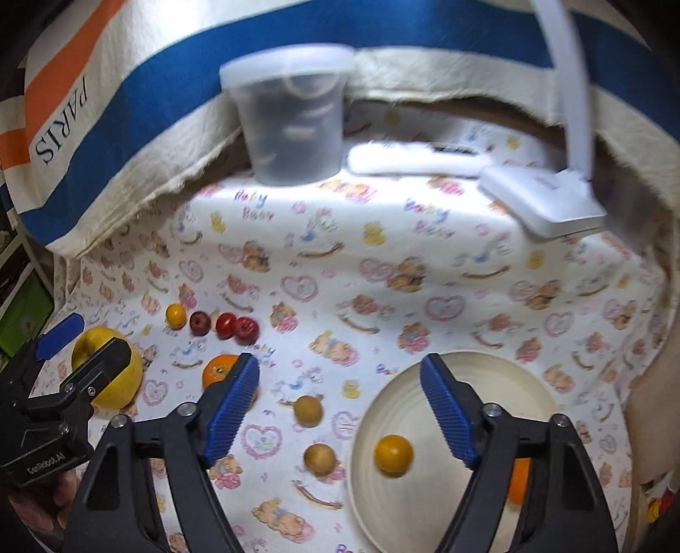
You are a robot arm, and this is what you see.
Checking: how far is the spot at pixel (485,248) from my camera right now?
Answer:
170 millimetres
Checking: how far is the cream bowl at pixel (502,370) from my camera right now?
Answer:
202 millimetres
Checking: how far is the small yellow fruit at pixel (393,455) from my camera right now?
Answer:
153 millimetres
